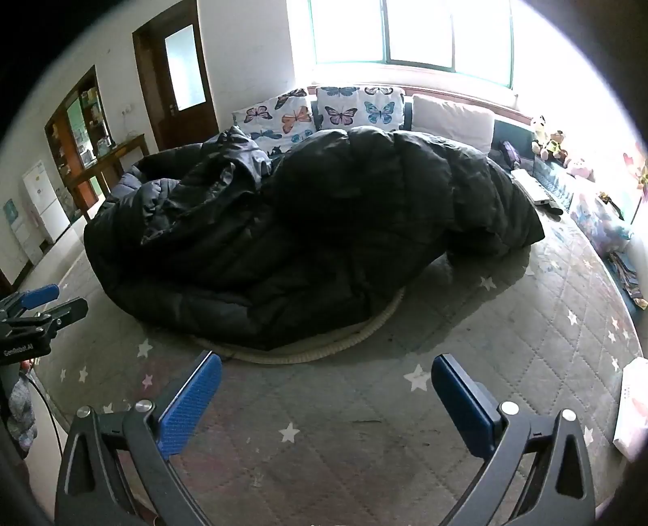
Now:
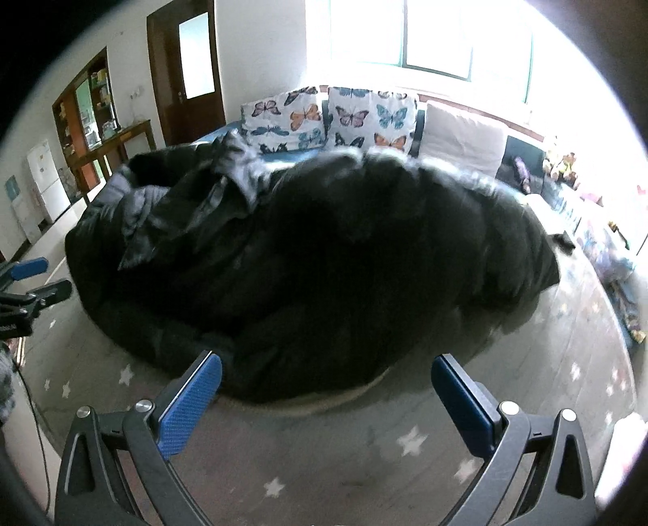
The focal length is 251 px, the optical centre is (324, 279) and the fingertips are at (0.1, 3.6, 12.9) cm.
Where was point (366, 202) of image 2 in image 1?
[352, 164]
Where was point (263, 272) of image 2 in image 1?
[270, 237]
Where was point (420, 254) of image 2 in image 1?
[401, 206]
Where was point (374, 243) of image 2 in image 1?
[362, 201]
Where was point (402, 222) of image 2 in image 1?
[383, 176]
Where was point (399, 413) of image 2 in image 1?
[403, 353]
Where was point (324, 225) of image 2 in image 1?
[320, 187]
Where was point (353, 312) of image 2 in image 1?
[349, 259]
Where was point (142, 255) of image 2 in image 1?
[163, 230]
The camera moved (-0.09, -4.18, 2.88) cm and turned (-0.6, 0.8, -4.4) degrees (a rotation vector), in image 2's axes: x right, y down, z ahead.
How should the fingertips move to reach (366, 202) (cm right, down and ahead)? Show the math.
Same point in image 1: (352, 164)
Lens distortion: too large to triangulate
Depth by eye ~ 15.5 cm
Right of the camera ~ 2.7 cm
Down from the camera ~ -5.0 cm
Offset = (right, down, depth) - fingertips = (2.7, -5.0, 15.5) - (0.1, 3.6, 12.9) = (2.6, -8.6, 2.6) cm
Between the fingers? no
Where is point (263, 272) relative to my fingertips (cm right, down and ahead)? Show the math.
Same point in image 1: (270, 237)
Lens distortion: small
With the camera's turn undone = (270, 237) rotated by (0.6, -0.8, 4.4) degrees = (270, 230)
Shift in y = 230 - 272 = -42 px
Pixels from centre = 230 - 279 = -49 px
Depth = (focal length * move down - pixels from centre * move ahead) / shift = (251 * (-4.18) - (-49) * 2.88) / (-42) = (-1049.18 - (-141.12)) / (-42) = -908.06 / (-42) = 21.6 cm
Right of the camera ~ -5.4 cm
Down from the camera ~ -0.7 cm
Offset = (right, down, depth) - fingertips = (-5.4, -0.7, 21.6) - (0.1, 3.6, 12.9) = (-5.5, -4.3, 8.7) cm
Between the fingers? no
